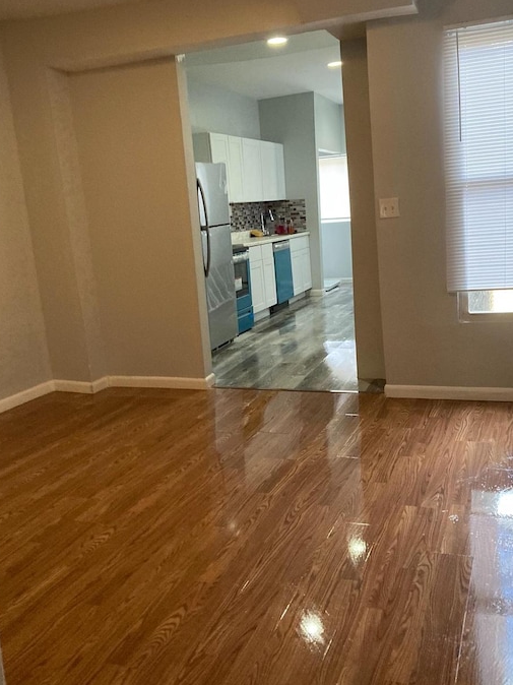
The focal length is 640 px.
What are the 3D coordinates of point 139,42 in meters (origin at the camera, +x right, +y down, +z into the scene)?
(-0.74, -1.89, 3.92)

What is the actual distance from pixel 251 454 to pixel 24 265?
90.7 inches

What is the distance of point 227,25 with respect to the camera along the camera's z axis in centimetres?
370

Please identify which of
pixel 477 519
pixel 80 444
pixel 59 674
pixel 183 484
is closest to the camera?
pixel 59 674

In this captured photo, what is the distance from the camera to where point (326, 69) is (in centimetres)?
651

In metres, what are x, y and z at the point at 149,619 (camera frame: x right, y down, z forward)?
(-0.34, 0.87, 2.07)

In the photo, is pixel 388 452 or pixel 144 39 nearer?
pixel 388 452

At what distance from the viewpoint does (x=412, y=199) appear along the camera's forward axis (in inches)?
147

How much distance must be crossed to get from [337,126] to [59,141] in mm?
5636

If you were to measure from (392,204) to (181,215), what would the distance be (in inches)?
57.6

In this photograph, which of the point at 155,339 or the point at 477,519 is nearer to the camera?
the point at 477,519

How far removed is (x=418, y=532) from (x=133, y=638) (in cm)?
110

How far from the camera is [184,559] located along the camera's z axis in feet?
7.84

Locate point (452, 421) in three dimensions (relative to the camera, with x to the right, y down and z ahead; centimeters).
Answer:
(109, 43, 354)

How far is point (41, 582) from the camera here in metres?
2.33

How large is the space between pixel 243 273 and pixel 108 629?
456 cm

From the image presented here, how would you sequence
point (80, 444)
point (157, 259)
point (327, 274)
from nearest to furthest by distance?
point (80, 444) → point (157, 259) → point (327, 274)

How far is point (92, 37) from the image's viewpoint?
4.00m

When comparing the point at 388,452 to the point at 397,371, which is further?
the point at 397,371

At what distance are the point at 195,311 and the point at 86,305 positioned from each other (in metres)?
0.81

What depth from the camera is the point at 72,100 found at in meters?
4.43

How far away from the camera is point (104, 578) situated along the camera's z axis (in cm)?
231

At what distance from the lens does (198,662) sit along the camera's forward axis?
1865 mm
